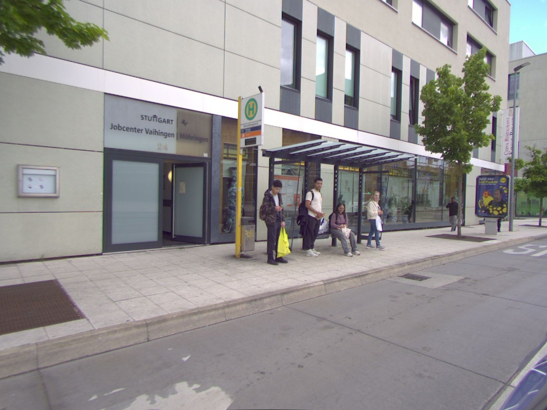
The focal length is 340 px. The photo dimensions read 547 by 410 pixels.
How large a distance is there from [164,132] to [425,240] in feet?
29.2

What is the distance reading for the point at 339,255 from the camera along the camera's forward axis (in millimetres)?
8010

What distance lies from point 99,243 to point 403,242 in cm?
853

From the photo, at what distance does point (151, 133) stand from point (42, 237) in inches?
121

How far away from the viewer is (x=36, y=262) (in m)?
6.46

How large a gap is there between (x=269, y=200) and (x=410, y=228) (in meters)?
11.3

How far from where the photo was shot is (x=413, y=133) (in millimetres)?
15764

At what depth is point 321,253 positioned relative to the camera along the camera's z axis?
8194 mm

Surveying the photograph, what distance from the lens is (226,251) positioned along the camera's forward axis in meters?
8.14

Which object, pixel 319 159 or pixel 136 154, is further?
pixel 319 159

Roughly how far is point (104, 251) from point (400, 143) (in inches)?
495

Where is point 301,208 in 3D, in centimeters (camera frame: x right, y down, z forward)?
(66, 8, 814)

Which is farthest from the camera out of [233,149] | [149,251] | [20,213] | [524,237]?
[524,237]

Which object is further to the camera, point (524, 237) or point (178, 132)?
point (524, 237)

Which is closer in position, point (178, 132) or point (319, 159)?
point (178, 132)

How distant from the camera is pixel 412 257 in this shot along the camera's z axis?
322 inches

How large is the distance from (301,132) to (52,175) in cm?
726

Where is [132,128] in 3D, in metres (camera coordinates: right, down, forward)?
(-3.17, -1.64, 7.55)

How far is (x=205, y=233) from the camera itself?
8918mm

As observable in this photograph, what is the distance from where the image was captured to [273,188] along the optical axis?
694 centimetres

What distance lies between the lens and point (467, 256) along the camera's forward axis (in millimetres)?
9430

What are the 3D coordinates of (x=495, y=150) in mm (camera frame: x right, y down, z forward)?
(14839, -3504, 22851)

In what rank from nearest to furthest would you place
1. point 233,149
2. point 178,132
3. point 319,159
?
point 178,132
point 319,159
point 233,149
